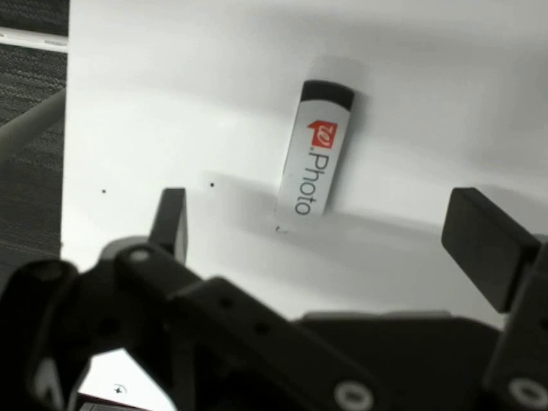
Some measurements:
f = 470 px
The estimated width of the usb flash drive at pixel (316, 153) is 1.9 centimeters.
